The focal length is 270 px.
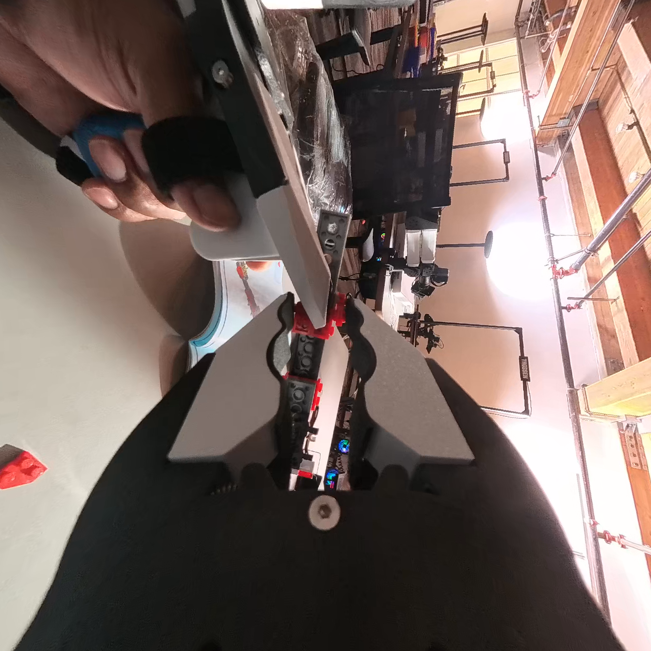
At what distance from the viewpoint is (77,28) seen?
9.4 centimetres

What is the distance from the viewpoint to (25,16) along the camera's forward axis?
0.096 meters

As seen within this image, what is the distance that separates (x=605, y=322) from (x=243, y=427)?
4.908 meters

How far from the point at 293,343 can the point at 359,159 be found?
3.836ft

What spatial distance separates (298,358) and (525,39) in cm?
794.5

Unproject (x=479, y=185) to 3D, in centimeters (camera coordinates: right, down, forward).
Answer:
(275.0, -249.0, 487.4)

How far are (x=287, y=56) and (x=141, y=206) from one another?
76.4cm

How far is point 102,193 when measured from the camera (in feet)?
0.460

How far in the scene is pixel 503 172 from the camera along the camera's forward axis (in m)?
4.140

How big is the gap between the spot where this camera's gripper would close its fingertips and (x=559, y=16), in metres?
7.752

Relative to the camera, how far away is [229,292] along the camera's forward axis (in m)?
0.255

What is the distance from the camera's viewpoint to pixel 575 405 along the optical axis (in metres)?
3.163

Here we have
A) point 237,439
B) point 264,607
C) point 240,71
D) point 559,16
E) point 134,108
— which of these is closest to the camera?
point 264,607

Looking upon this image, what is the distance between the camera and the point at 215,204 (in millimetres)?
115

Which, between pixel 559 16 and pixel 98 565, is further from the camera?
pixel 559 16

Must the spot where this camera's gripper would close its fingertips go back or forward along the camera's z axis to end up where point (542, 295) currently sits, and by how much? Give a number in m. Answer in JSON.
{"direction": "forward", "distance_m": 3.721}

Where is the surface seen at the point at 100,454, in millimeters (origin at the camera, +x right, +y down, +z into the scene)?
(-150, 86, 182)

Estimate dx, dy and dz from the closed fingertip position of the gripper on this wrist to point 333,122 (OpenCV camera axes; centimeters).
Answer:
(2.5, -57.5, 63.9)

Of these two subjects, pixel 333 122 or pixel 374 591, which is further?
pixel 333 122

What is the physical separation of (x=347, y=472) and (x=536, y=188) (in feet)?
20.310

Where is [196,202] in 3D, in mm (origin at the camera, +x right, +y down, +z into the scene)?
(-53, -50, 112)

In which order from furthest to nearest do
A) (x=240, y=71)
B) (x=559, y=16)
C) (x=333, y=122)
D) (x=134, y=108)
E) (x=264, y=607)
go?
(x=559, y=16), (x=333, y=122), (x=134, y=108), (x=240, y=71), (x=264, y=607)

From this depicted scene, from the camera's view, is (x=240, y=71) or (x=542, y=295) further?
(x=542, y=295)

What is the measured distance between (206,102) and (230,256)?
61mm

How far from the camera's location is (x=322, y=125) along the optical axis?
0.726 meters

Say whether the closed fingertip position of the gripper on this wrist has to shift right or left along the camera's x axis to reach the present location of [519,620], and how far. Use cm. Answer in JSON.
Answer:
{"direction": "right", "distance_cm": 3.0}

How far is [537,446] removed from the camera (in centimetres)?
321.5
